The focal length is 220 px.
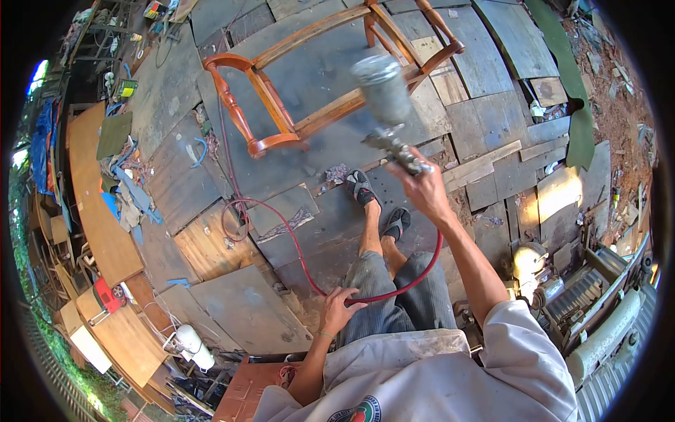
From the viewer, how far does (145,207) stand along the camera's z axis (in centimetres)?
130.0

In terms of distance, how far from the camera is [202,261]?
54.13 inches

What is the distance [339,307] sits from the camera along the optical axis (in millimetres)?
500

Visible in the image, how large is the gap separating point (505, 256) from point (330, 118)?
4.788 feet

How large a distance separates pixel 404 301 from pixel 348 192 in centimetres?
61.6

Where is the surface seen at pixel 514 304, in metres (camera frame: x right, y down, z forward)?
(0.285, 0.145, 0.236)

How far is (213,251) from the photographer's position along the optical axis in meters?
1.339

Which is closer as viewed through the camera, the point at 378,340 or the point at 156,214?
the point at 378,340

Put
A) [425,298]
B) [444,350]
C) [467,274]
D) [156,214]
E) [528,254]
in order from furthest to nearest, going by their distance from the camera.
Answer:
[156,214] > [528,254] > [425,298] > [444,350] > [467,274]

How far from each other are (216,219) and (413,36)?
1632 mm

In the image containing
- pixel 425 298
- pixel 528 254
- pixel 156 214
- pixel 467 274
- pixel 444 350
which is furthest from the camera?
pixel 156 214

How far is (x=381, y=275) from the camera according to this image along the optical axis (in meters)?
0.636

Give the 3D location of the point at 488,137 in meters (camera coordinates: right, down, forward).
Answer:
(0.860, -0.440, 0.948)

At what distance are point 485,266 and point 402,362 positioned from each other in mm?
266

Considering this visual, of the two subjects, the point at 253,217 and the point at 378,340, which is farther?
the point at 253,217

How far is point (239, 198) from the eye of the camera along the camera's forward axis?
116.2 cm

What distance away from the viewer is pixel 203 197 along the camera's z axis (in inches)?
46.98

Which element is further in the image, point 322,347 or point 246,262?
point 246,262

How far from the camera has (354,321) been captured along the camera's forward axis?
1.686 ft

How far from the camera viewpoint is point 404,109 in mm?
312

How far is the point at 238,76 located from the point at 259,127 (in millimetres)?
385

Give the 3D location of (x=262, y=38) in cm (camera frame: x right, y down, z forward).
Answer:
(-43.0, -100.3, 86.5)

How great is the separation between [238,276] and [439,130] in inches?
57.62
